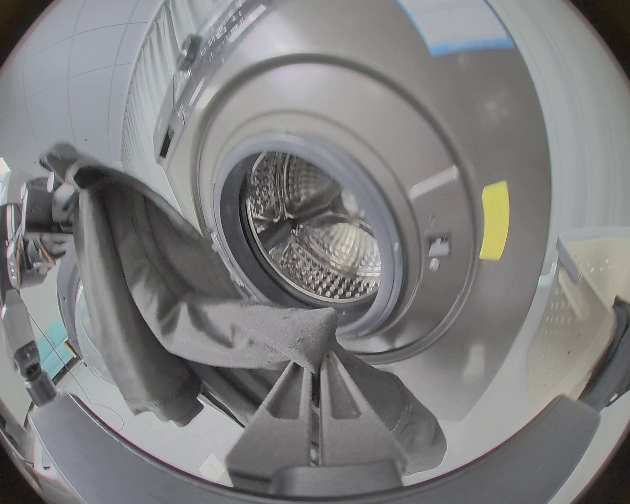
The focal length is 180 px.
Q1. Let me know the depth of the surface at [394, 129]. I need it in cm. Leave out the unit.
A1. 11.1

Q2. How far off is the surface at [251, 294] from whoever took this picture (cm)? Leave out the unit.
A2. 39.0

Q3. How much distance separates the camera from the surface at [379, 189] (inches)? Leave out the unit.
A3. 5.6

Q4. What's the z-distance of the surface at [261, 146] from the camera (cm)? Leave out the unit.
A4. 17.6

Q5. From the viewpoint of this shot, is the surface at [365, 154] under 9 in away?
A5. Yes.

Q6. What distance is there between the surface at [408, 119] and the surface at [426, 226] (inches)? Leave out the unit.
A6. 3.4

